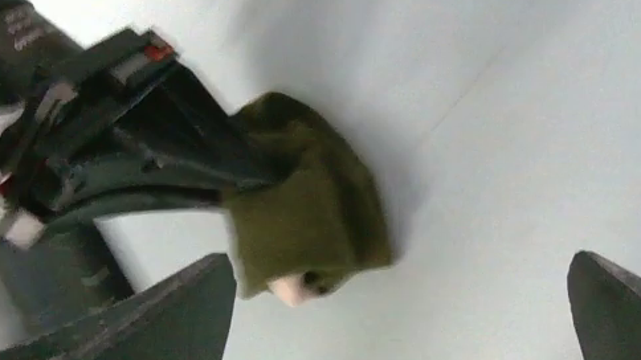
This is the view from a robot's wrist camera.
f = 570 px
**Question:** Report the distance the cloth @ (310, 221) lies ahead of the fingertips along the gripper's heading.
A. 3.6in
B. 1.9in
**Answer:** A

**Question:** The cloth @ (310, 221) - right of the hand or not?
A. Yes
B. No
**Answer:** B

